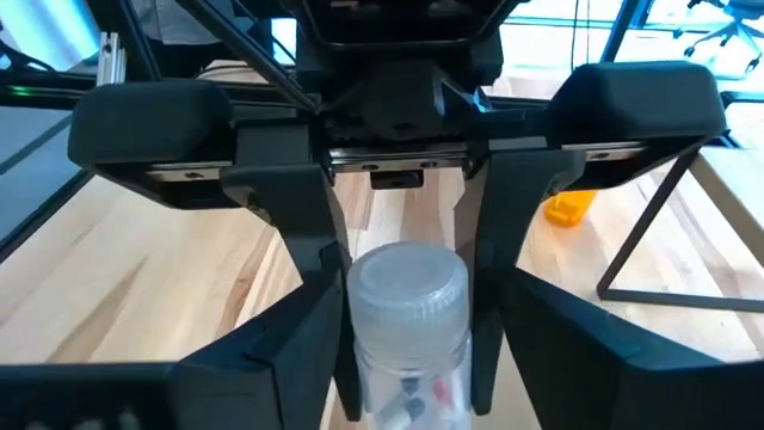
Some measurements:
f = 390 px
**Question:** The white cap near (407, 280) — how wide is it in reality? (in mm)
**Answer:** ~31 millimetres.

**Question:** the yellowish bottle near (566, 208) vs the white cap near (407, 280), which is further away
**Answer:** The yellowish bottle.

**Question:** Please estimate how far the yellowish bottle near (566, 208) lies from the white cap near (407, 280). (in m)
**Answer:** ~0.32 metres.

